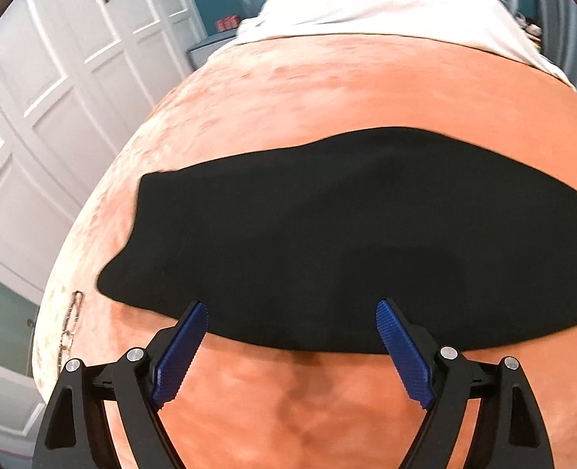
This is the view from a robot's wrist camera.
**I'm trying to figure out if point (257,435) or point (321,209) is closer to the camera. Which?**
point (257,435)

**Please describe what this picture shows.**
A black piece of fabric lies spread on an orange cloth-covered surface, with two black grippers with blue-tipped fingers in the foreground and white paneling at the left.

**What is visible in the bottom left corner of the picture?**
It is a black robotic gripper with a blue-tipped finger.

**Looking at this photo, what's the depth of point (417,129)? Roughly is fine.**
20 centimeters

**What's the additional depth of point (412,198) compared with point (498,321)? Roughly is fine.**
6 centimeters

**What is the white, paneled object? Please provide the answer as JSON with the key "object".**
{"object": "paneled door or cabinet front"}

**Is the orange blanket at (331,90) farther from the camera than the point at (351,230), or is it the other way around?**
the orange blanket

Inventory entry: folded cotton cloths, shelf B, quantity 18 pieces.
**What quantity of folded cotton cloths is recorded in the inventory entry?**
18 pieces

